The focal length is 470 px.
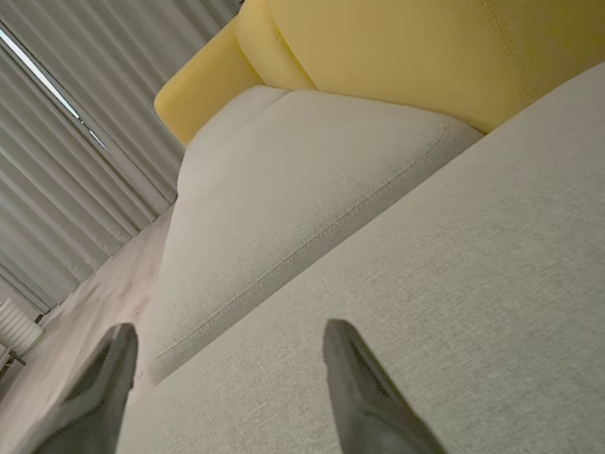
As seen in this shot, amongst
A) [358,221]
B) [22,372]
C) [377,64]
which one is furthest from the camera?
[22,372]

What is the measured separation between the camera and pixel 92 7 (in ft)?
10.53

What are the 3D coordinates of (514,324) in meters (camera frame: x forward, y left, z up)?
(0.248, -0.106, -0.050)

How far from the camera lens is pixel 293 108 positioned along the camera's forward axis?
1.26 metres

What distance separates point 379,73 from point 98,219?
10.582 ft

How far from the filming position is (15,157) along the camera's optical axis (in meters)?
3.35

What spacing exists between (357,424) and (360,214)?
21.23 inches

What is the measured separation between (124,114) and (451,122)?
10.613 ft

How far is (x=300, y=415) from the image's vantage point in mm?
276

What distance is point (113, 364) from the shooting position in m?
0.09

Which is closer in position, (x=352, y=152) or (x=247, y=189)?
(x=352, y=152)

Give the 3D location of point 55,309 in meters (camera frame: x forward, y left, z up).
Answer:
(3.554, 2.042, -0.660)

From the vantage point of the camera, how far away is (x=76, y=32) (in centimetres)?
323.4

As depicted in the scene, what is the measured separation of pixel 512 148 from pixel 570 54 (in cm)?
21.0

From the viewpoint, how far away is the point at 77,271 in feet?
11.98

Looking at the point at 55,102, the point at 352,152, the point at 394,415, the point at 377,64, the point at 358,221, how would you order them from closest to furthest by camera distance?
the point at 394,415, the point at 358,221, the point at 352,152, the point at 377,64, the point at 55,102

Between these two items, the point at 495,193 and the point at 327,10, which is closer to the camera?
the point at 495,193

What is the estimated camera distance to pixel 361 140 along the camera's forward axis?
73.0 centimetres

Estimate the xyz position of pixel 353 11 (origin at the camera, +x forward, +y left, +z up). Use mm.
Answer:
(821, -76, 339)

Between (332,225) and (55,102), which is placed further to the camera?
(55,102)

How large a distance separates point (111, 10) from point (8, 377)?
2579 millimetres

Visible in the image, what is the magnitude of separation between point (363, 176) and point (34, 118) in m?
3.45

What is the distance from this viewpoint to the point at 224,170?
1.19m
